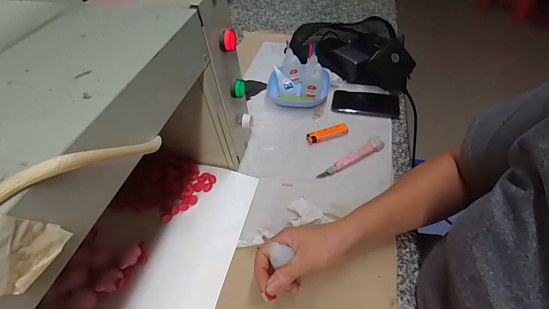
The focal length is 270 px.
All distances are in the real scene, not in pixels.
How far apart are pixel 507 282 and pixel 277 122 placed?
439 millimetres

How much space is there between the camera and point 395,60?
22.52 inches

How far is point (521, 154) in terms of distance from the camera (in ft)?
0.777

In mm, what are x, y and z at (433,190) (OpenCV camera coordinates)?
(214, 48, 363)

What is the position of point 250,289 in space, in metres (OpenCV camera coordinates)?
(-0.032, 0.184, 0.368)

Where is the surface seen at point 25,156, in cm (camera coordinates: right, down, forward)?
(-15.6, 0.1, 16.8)

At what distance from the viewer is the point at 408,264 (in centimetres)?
37.5

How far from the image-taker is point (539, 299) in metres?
0.198

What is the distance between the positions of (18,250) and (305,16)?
93.3 centimetres

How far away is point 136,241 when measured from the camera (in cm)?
39.3

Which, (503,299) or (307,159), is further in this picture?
(307,159)

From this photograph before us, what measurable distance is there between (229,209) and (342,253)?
19.3 centimetres

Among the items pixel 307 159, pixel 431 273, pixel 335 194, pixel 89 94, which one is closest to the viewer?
pixel 89 94

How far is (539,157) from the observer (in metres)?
0.214

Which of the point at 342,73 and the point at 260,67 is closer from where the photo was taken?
the point at 342,73

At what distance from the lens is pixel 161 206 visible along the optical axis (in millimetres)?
434

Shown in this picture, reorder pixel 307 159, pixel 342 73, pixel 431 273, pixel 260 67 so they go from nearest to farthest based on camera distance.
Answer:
1. pixel 431 273
2. pixel 307 159
3. pixel 342 73
4. pixel 260 67

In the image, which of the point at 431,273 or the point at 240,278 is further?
the point at 240,278

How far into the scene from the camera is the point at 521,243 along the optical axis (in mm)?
216

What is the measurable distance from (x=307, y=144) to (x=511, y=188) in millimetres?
327

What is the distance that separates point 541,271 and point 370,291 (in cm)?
19.4

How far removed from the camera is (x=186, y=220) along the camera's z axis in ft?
1.383

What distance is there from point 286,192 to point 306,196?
0.034 meters
